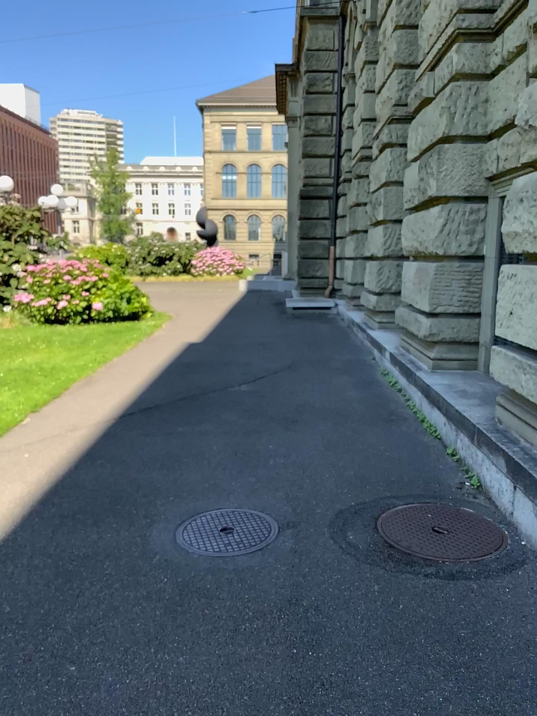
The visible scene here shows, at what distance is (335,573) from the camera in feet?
8.91

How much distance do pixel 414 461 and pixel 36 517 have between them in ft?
7.89

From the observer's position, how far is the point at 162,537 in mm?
3092

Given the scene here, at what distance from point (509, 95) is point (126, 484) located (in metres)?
3.95

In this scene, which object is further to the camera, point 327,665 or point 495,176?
point 495,176

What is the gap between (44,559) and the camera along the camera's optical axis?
9.43 feet

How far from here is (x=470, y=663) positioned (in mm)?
2148

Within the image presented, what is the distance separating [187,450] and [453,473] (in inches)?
72.4

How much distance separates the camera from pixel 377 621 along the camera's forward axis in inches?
93.4

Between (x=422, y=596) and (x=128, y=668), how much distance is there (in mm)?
1218

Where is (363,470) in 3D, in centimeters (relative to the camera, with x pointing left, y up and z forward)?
(-63, -79, 395)

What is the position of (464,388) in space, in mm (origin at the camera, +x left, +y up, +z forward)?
(-1484, -291, 4527)

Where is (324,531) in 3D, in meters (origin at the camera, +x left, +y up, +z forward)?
(-0.30, -0.94, 3.12)

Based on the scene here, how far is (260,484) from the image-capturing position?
3.76 m

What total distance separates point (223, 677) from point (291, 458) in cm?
212

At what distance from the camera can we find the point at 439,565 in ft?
9.12

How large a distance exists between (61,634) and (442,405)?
3069 millimetres

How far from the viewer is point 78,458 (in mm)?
4203

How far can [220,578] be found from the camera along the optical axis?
2.70 meters
